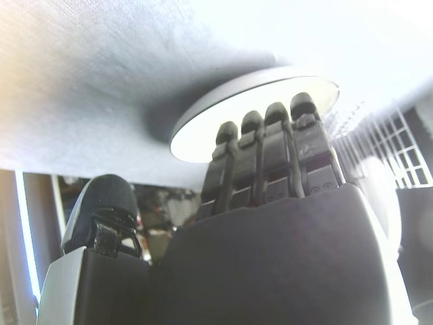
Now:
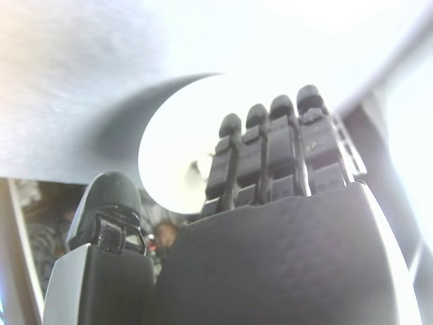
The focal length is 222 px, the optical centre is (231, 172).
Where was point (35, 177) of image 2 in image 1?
[77, 174]
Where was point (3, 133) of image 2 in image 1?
[52, 132]
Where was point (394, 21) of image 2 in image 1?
out of view
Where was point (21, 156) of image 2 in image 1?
[68, 154]
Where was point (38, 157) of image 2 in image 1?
[83, 155]
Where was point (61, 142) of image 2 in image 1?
[107, 142]
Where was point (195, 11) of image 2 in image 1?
out of view
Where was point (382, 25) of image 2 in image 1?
out of view
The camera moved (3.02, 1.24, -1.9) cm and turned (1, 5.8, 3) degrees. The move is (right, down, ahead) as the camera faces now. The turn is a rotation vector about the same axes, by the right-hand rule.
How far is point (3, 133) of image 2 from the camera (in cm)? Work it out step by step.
Match in image 1: (52, 132)
Lens distortion: too large to triangulate
Estimated depth ~ 20.3 cm
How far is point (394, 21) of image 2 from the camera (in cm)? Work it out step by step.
Match in image 1: out of view, so can't triangulate
Estimated depth ~ 25.8 cm
